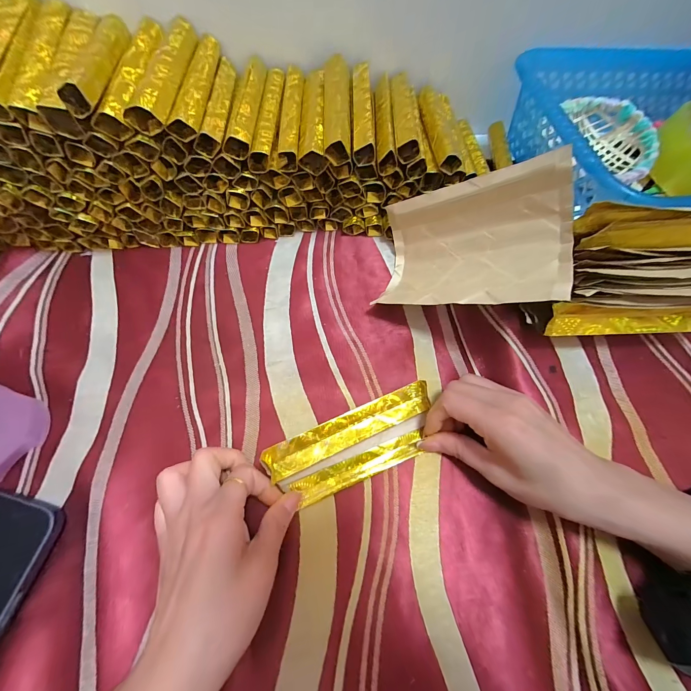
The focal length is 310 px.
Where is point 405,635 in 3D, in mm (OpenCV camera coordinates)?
(38, 186, 197)

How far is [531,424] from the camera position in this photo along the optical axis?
0.194 meters

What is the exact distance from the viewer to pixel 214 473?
21.2cm

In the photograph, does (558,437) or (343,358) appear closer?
(558,437)

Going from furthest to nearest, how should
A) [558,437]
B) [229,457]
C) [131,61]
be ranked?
[131,61] → [229,457] → [558,437]

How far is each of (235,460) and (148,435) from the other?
8.1 centimetres

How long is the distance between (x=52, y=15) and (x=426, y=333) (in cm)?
40.6

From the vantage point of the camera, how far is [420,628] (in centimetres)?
19.8

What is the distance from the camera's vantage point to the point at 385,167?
0.290 m

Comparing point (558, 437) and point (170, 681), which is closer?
point (170, 681)

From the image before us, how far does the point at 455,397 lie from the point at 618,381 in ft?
0.530

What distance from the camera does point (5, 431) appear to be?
230mm

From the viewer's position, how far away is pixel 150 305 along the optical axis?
11.74 inches

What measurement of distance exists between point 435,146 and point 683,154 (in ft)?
0.906

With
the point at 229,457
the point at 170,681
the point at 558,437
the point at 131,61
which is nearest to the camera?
the point at 170,681

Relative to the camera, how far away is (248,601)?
169mm

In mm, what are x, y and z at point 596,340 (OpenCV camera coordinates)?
(229, -5, 280)

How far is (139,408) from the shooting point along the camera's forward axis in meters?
0.256

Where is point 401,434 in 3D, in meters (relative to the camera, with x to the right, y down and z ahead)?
(0.045, 0.072, 0.246)

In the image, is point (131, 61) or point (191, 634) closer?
point (191, 634)

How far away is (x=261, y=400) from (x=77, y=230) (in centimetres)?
25.8

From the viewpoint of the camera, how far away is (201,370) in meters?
0.272

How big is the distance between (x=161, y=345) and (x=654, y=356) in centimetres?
44.8
